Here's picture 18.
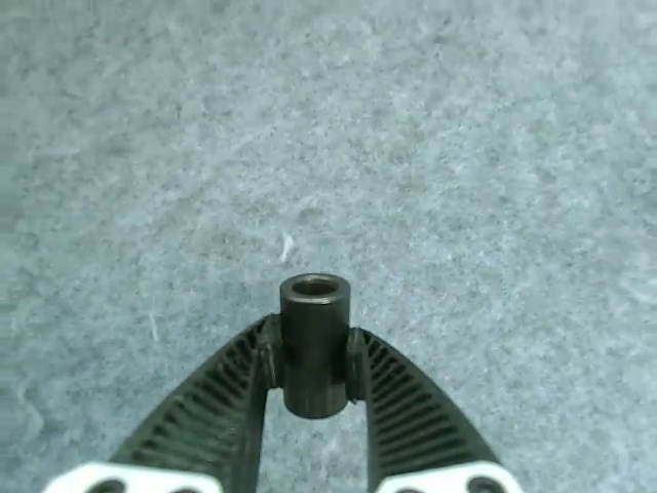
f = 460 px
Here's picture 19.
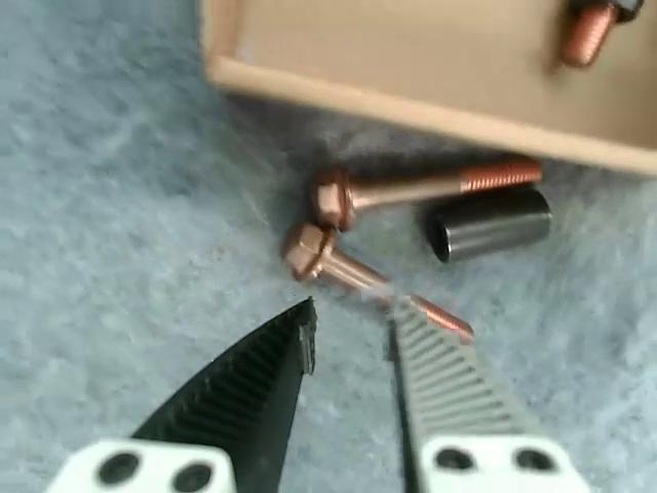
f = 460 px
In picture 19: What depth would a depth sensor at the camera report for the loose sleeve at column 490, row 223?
15.0 centimeters
